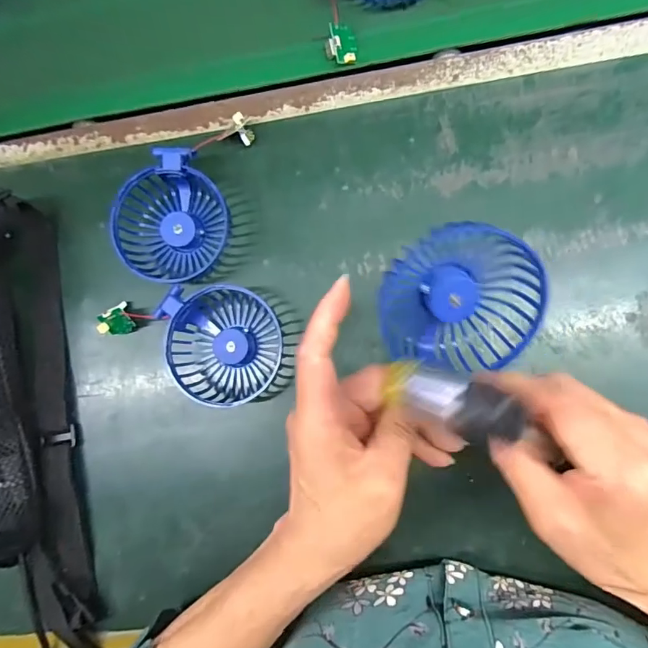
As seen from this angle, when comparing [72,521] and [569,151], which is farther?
[72,521]

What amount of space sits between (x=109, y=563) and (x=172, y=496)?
7.4 centimetres

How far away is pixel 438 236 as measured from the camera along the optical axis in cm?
25.0

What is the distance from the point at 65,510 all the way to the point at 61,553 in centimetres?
3.4

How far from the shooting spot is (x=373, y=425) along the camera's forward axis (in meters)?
0.26

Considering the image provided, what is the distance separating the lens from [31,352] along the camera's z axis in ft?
1.27

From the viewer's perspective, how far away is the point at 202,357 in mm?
379

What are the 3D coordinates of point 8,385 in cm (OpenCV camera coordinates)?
(-24.5, 4.8, 37.2)

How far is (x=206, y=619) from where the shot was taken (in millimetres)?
269

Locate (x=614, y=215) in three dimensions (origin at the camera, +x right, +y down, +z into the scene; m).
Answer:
(0.216, -0.081, 0.331)

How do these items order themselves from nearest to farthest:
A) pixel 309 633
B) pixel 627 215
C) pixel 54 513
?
pixel 309 633 → pixel 627 215 → pixel 54 513

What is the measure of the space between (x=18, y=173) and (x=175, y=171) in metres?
0.16

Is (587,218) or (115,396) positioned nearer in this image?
(587,218)

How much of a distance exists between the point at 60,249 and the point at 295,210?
20.5 centimetres

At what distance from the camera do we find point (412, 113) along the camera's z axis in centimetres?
36.1

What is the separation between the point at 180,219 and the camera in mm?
368

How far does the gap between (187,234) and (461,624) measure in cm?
32.4

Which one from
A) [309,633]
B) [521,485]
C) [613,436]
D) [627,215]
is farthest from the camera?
[627,215]

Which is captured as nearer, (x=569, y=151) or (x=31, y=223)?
(x=569, y=151)

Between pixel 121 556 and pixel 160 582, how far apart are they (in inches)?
1.54

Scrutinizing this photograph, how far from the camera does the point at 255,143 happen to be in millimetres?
379

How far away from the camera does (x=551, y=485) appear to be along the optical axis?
0.712 ft

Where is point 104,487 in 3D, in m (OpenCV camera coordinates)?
(-0.178, 0.134, 0.383)
